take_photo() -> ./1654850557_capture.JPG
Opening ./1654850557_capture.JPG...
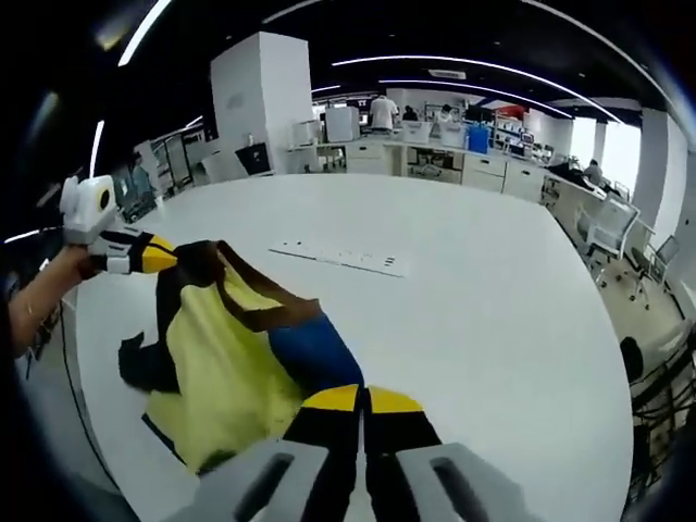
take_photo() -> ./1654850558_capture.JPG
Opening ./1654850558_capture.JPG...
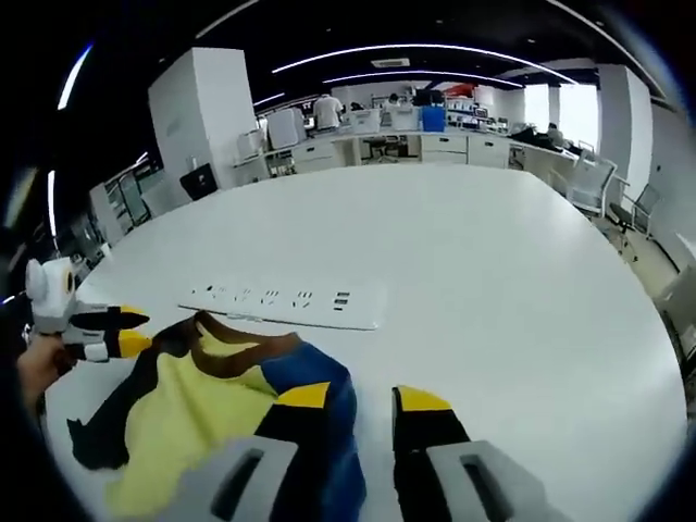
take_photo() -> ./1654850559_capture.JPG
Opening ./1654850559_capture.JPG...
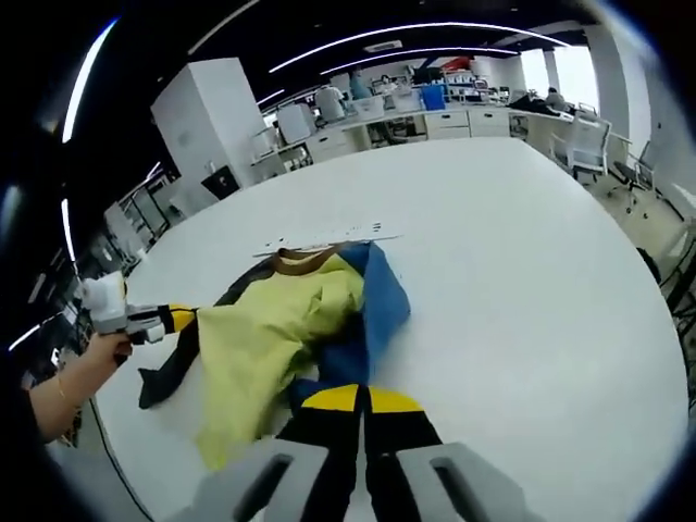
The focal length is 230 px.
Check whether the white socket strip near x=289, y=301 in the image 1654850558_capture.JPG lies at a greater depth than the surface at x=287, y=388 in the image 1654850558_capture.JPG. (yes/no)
Yes
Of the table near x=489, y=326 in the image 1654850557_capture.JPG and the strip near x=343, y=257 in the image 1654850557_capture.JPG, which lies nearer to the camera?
The table
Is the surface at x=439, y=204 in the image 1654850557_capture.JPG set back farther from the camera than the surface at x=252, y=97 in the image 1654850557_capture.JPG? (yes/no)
No
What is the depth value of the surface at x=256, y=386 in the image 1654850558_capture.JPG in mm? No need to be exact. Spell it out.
One hundred fifty-five millimetres
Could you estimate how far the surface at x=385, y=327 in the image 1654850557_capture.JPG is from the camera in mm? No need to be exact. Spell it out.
Two hundred ninety-seven millimetres
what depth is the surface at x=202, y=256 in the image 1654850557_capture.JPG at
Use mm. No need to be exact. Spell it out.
Two hundred fourteen millimetres
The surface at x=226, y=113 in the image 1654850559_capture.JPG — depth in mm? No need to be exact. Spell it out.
One thousand eight hundred fifty-six millimetres
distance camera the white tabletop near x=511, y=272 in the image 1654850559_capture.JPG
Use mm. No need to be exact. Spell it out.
Two hundred thirty-three millimetres
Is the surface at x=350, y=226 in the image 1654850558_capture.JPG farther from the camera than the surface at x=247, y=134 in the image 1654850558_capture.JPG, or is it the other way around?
The surface at x=247, y=134 in the image 1654850558_capture.JPG
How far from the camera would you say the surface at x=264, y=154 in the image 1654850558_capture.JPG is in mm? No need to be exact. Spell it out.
One thousand eight hundred forty-nine millimetres
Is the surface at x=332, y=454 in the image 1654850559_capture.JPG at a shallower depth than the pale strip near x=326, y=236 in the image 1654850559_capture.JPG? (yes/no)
Yes
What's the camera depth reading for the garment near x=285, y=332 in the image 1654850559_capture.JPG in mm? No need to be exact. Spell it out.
One hundred ninety-three millimetres
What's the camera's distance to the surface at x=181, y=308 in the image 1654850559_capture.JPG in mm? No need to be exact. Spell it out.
Two hundred seventy-nine millimetres
